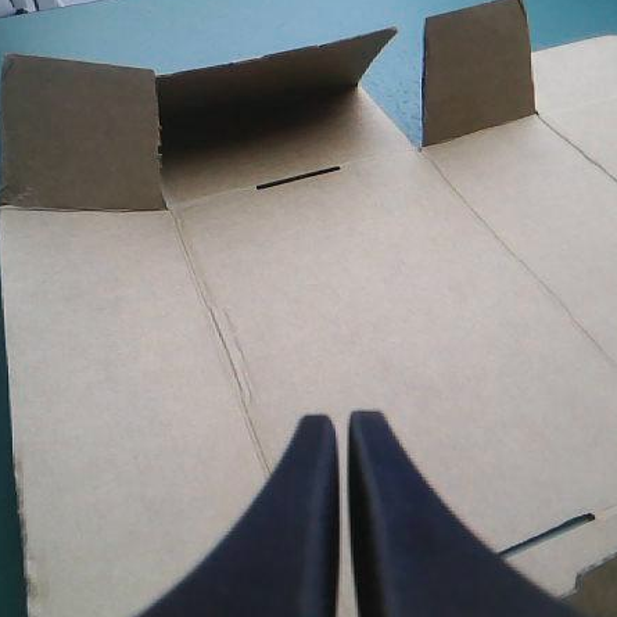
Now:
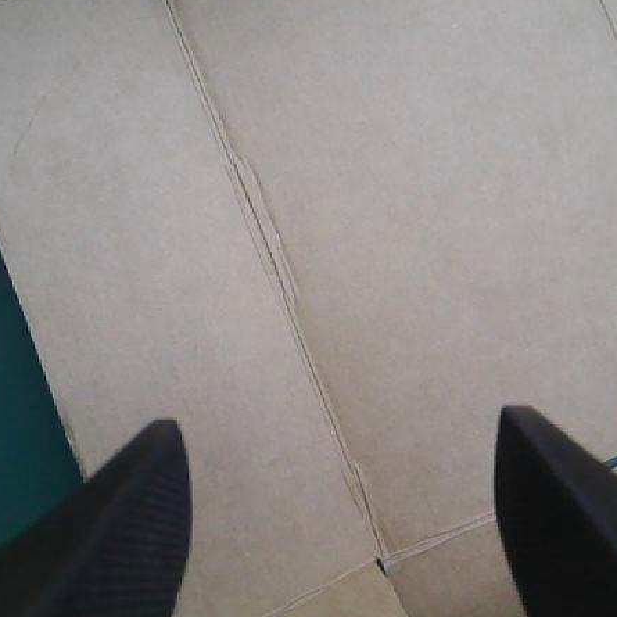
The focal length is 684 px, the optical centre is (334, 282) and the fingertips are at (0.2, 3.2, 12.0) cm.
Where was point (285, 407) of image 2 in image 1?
[231, 479]
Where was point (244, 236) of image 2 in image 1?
[212, 354]
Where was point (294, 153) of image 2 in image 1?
[259, 302]
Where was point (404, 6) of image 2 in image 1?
[344, 226]
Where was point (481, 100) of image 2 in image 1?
[404, 271]
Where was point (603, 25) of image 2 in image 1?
[487, 233]
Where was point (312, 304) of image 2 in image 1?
[266, 400]
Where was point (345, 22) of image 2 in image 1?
[303, 234]
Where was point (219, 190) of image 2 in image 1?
[196, 323]
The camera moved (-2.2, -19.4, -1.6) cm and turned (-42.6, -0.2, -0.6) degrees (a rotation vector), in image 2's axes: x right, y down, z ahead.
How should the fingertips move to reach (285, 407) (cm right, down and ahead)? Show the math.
Match in image 1: (231, 479)
Lens distortion: small
With the camera's turn undone = (231, 479) rotated by (42.6, 0.2, 0.6) degrees = (227, -61)
Shift in y = -61 - 407 = -468 px
Pixels from centre = -61 - 282 = -343 px
Depth = (focal length * move down - pixels from centre * move ahead) / shift = (684 * (-19.4) - (-343) * (-1.6)) / (-468) = (-13269.6 - 548.8) / (-468) = -13818.4 / (-468) = 29.5 cm
Right of the camera = (x - centre x) * depth / focal length = (285 - 334) * 29.5 / 684 = -2.1 cm
Down from the camera = (y - centre y) * depth / focal length = (407 - 282) * 29.5 / 684 = 5.4 cm
Offset = (right, down, depth) - fingertips = (-2.1, 5.4, 29.5) - (0.2, 3.2, 12.0) = (-2.3, 2.2, 17.5) cm
Would closing now pinch that exact spot? no
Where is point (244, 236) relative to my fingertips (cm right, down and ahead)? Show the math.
Match in image 1: (212, 354)
Lens distortion: small
With the camera's turn undone = (212, 354) rotated by (42.6, 0.2, 0.6) degrees = (188, -227)
Shift in y = -227 - 236 = -463 px
Pixels from centre = -227 - 282 = -509 px
Depth = (focal length * move down - pixels from centre * move ahead) / shift = (684 * (-19.4) - (-509) * (-1.6)) / (-463) = (-13269.6 - 814.4) / (-463) = -14084 / (-463) = 30.4 cm
Right of the camera = (x - centre x) * depth / focal length = (244 - 334) * 30.4 / 684 = -4.0 cm
Down from the camera = (y - centre y) * depth / focal length = (236 - 282) * 30.4 / 684 = -2.0 cm
Offset = (right, down, depth) - fingertips = (-4.0, -2.0, 30.4) - (0.2, 3.2, 12.0) = (-4.2, -5.2, 18.4) cm
Would closing now pinch that exact spot? no
